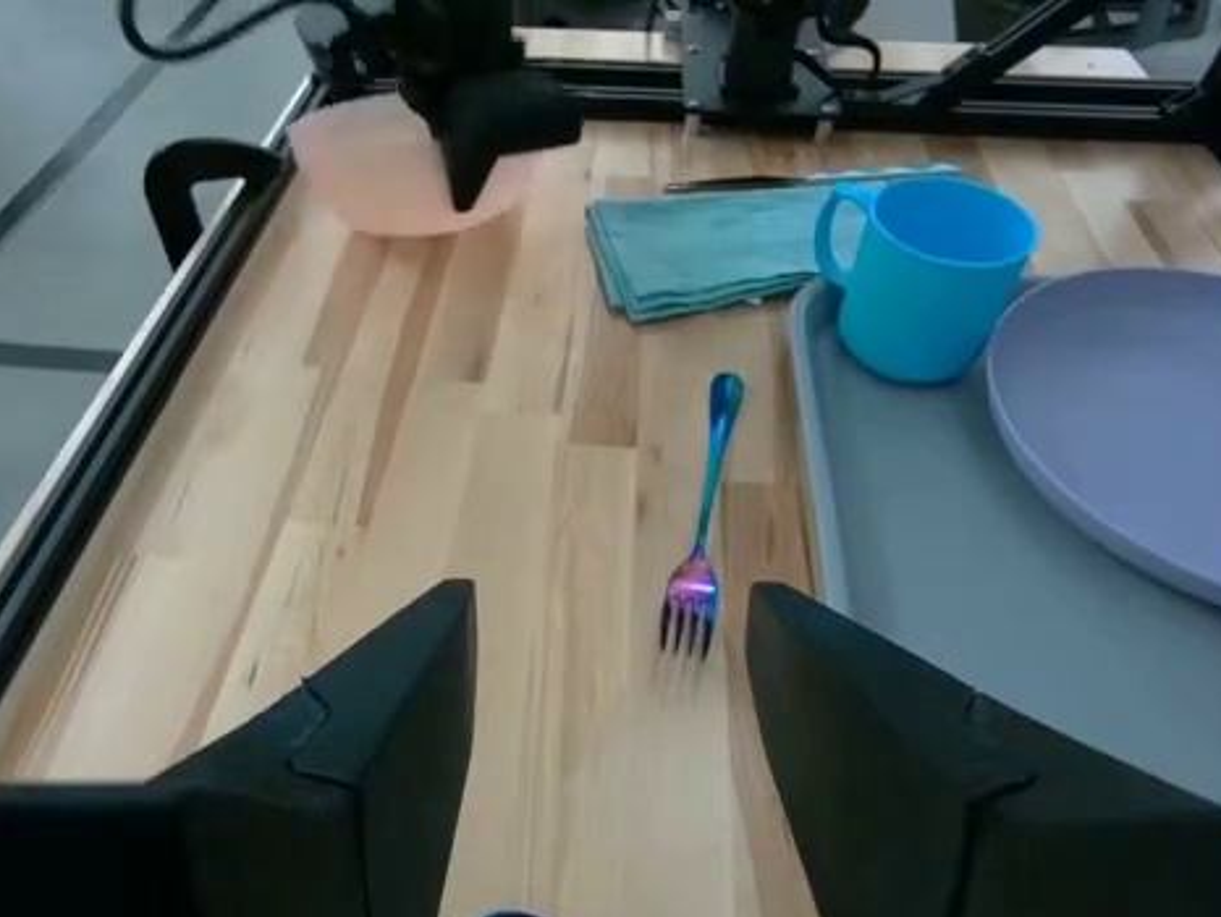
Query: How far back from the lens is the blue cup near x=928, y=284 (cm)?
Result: 43.6cm
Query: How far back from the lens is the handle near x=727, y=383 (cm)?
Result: 49.9cm
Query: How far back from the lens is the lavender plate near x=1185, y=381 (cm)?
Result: 49.8cm
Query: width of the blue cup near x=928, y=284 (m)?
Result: 0.109m
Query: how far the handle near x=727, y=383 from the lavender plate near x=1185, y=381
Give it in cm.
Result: 27.3cm
